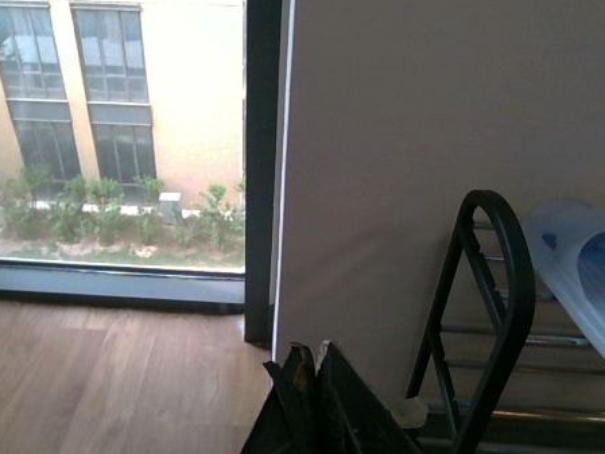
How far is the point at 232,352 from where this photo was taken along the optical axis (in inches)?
40.99

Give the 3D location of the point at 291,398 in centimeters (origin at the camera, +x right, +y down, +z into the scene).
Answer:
(-0.2, 2.5, 7.9)

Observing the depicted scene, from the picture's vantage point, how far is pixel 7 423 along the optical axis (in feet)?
2.794

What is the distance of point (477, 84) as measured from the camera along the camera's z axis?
1.714ft

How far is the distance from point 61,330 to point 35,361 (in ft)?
0.293

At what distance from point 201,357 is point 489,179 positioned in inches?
26.11

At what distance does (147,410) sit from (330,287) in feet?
1.501

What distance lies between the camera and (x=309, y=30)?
49.4cm

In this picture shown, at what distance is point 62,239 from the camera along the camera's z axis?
1.095m

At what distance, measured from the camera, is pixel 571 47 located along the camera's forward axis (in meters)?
0.507

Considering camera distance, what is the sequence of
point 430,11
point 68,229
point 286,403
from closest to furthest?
point 286,403 < point 430,11 < point 68,229

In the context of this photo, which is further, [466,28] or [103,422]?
[103,422]

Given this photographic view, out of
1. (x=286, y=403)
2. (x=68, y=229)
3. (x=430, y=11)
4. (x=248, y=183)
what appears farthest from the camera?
(x=68, y=229)

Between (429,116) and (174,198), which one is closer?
(429,116)

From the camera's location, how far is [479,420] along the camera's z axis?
1.600 feet

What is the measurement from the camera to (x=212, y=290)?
1.150 m

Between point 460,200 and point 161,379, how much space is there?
2.129ft

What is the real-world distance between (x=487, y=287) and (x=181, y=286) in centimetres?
79.8

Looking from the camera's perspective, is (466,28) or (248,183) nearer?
(466,28)

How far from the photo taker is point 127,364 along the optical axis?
0.990m

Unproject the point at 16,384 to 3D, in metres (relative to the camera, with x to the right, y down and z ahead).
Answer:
(-0.515, 0.284, 0.920)

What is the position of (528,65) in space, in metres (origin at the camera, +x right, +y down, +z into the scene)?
(0.207, -0.148, 0.514)

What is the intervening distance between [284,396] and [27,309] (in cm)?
117.2
